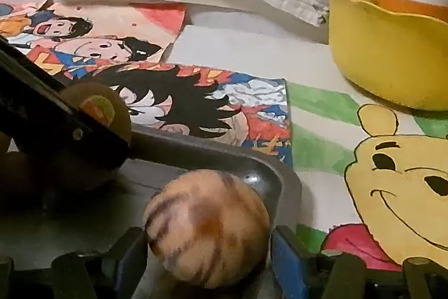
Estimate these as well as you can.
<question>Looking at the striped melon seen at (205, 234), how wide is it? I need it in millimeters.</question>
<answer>44 millimeters</answer>
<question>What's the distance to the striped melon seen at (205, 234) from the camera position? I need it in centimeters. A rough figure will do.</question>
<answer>13 centimeters</answer>
